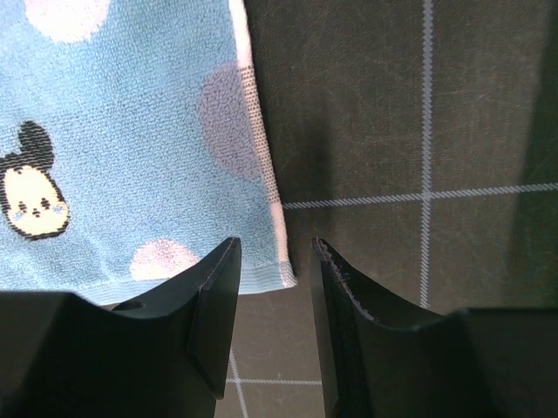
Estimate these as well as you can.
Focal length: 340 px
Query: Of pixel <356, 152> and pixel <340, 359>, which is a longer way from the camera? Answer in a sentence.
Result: Pixel <356, 152> is further away.
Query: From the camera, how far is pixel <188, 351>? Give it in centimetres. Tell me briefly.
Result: Approximately 6.8 centimetres.
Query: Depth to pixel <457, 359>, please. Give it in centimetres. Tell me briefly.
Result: Roughly 3.6 centimetres from the viewpoint.
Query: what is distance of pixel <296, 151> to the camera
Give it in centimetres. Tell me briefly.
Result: Around 14.7 centimetres.
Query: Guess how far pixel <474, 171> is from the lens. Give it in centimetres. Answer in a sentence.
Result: I'd estimate 13.8 centimetres.
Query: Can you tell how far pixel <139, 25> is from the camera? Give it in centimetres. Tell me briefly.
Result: Approximately 13.6 centimetres.
